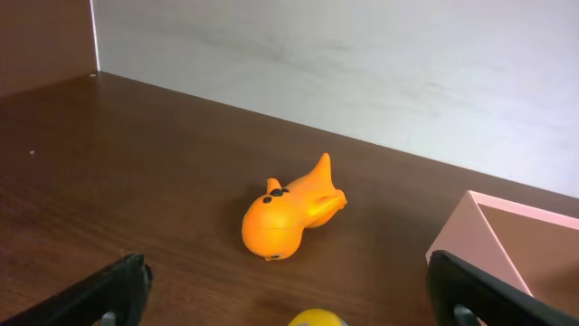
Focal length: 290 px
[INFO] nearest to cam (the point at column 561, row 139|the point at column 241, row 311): The point at column 241, row 311.
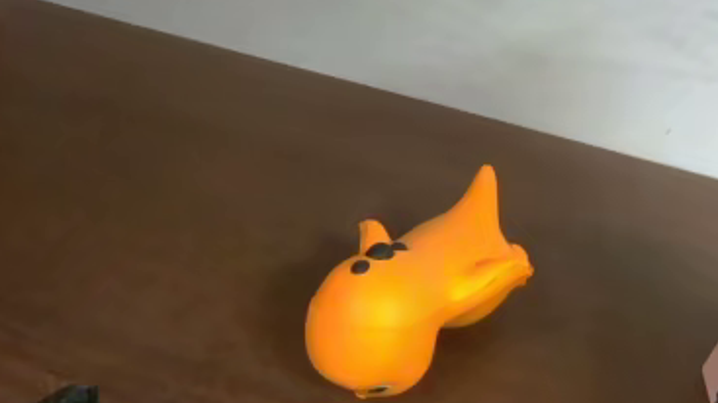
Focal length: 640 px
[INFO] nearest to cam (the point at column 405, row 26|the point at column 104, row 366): The point at column 104, row 366.
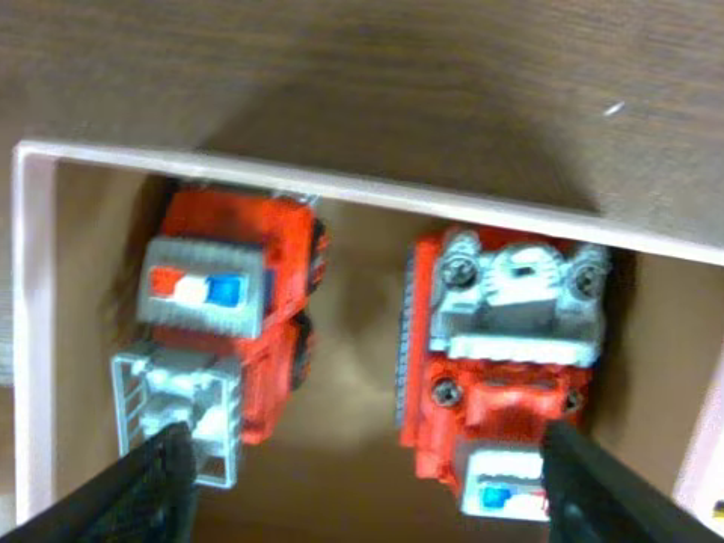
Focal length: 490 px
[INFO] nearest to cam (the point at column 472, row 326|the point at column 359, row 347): The point at column 472, row 326.
